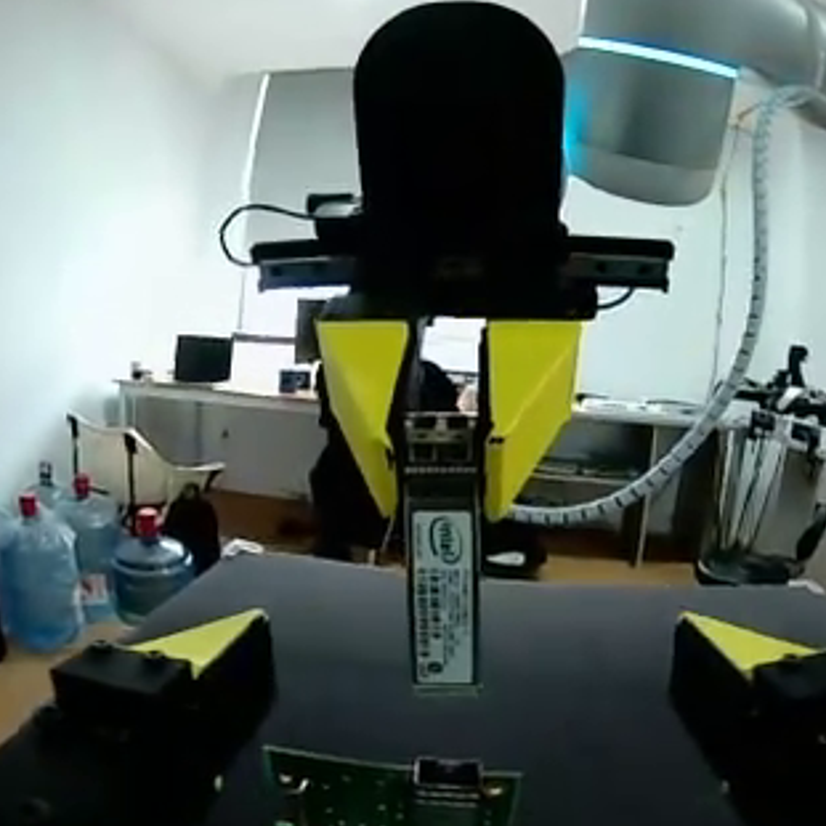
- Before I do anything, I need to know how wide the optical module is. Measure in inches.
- 0.5 inches
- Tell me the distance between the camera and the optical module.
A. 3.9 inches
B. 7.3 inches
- A
